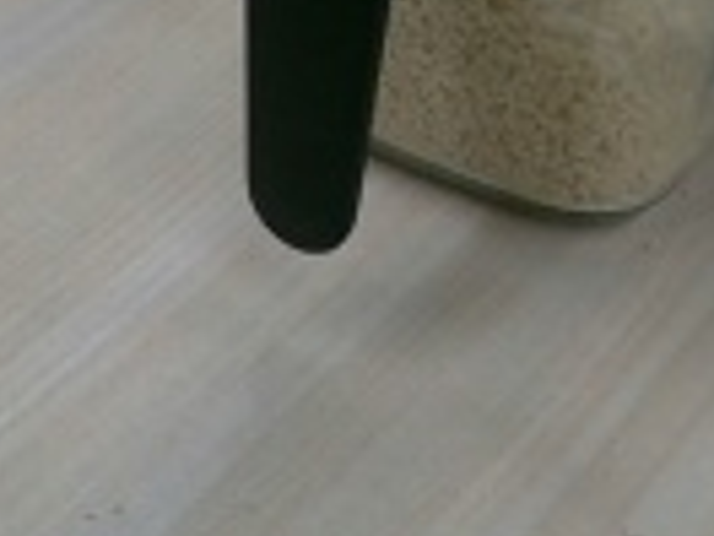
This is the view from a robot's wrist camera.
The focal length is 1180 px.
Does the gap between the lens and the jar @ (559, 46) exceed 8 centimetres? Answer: yes
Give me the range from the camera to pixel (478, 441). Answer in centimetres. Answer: 15.6 centimetres
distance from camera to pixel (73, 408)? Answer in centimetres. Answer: 15.7 centimetres
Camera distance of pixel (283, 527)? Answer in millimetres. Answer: 146 millimetres
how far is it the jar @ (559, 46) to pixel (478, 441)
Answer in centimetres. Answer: 5.3 centimetres
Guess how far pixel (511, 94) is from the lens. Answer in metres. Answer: 0.168 metres
